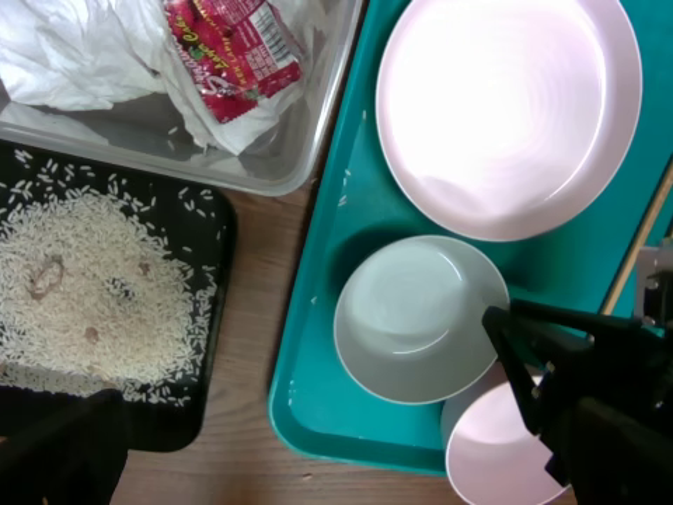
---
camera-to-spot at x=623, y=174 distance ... 34 cm.
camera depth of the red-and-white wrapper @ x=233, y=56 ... 26 cm.
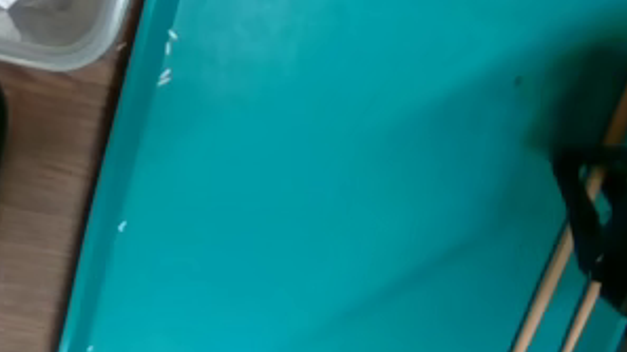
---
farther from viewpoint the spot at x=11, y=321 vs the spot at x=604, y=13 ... The spot at x=604, y=13.
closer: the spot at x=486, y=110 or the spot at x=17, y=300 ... The spot at x=17, y=300.
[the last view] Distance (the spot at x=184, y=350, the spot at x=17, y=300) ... 9 cm.
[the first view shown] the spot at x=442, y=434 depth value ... 35 cm.
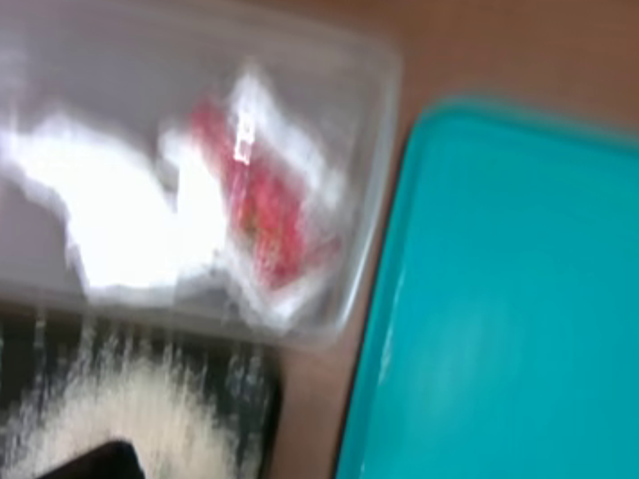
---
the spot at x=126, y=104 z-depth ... 45 cm.
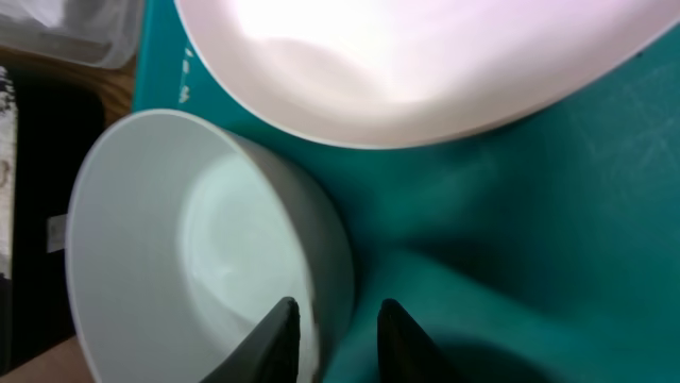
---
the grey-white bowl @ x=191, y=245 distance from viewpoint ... 17 cm.
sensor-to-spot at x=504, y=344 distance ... 11 cm.
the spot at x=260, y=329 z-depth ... 7 cm.
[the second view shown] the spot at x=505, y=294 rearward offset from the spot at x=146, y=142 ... 9 cm.
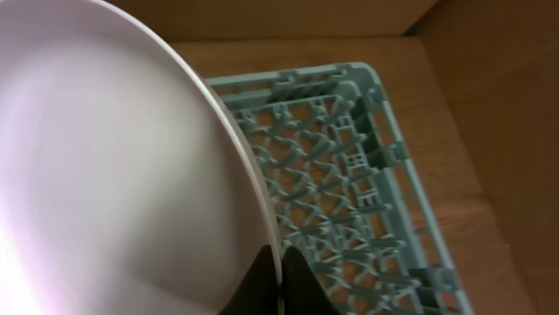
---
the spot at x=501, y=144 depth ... 54 cm.
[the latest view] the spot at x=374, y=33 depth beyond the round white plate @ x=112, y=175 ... 48 cm.
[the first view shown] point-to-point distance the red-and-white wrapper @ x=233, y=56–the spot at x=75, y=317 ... 21 cm.
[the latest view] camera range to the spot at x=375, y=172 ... 47 cm.
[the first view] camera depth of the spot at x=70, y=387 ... 33 cm.
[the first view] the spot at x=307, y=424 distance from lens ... 36 cm.
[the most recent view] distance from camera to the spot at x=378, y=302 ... 42 cm.
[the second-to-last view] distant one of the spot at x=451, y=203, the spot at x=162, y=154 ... The spot at x=162, y=154.
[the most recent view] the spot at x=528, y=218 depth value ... 52 cm.
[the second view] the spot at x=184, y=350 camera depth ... 36 cm.
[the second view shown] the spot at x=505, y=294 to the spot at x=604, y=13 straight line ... 16 cm.
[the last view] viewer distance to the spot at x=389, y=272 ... 43 cm.
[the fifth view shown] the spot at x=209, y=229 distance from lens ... 11 cm.
